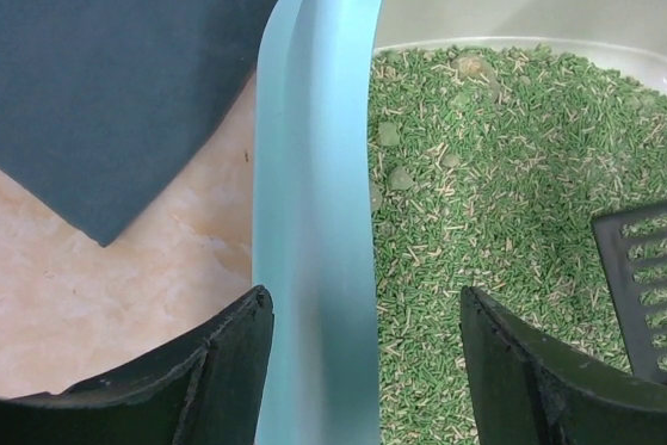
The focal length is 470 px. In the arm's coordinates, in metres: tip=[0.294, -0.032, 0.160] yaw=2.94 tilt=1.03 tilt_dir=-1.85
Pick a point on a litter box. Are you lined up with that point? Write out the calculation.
Litter box: at (653, 17)
Where the gripper would land if lowered straight down: (366, 299)
Offset right in the image: about 0.189 m
Offset up in the image: about 0.175 m
Image right, in the arm's axes = (cos(yaw), sin(yaw)) = (cos(2.94), sin(2.94)) = (-0.980, 0.200)
Image up, in the arm's axes = (-sin(yaw), cos(yaw)) = (-0.200, -0.980)
Move = offset right * image right + offset up * image up = 0.189 * (-0.980, 0.200) + 0.175 * (-0.200, -0.980) = (-0.220, -0.134) m
Goal = tip + move = (0.294, -0.032) + (-0.220, -0.134) = (0.074, -0.166) m
Length of the move = sqrt((-0.220)^2 + (-0.134)^2) = 0.258 m
Lined up (within 0.02 m)? 0.258 >= 0.02, so no
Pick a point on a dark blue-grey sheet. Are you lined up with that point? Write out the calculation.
Dark blue-grey sheet: at (115, 56)
Where the gripper would land if lowered straight down: (366, 299)
Offset right in the image: about -0.130 m
Offset up in the image: about 0.138 m
Image right, in the arm's axes = (cos(yaw), sin(yaw)) = (cos(2.94), sin(2.94)) = (-0.980, 0.200)
Image up, in the arm's axes = (-sin(yaw), cos(yaw)) = (-0.200, -0.980)
Move = offset right * image right + offset up * image up = -0.130 * (-0.980, 0.200) + 0.138 * (-0.200, -0.980) = (0.100, -0.161) m
Goal = tip + move = (0.294, -0.032) + (0.100, -0.161) = (0.394, -0.193) m
Length of the move = sqrt(0.100^2 + (-0.161)^2) = 0.190 m
Lined up (within 0.02 m)? 0.190 >= 0.02, so no
